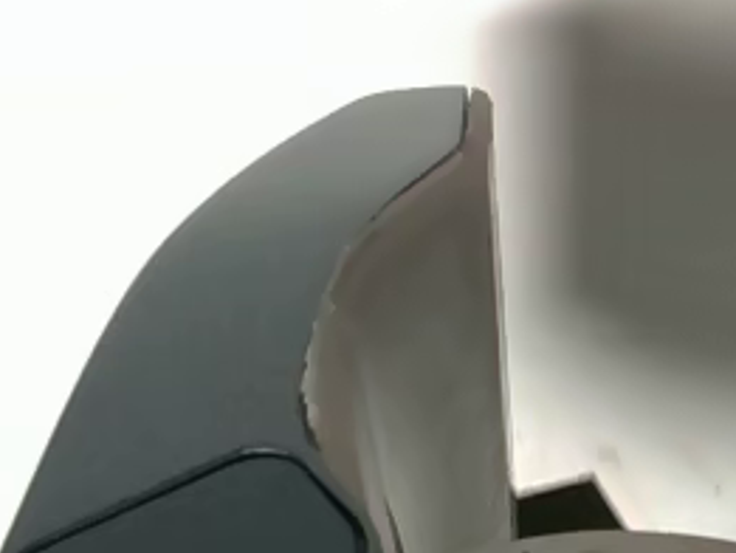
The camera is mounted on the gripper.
Of the spot at [311, 213] and the spot at [621, 252], the one sitting further away is the spot at [621, 252].
The additional distance from the camera to the spot at [655, 483], beyond the spot at [697, 29], is 0.055 metres.
Measured from the camera, the closer of the spot at [297, 280] and the spot at [599, 452] is the spot at [297, 280].
The estimated depth of the spot at [610, 489] from the camera is 0.216 metres.
Measured in 3D, the distance from the spot at [697, 29] to the spot at [297, 280] is 0.094 metres.
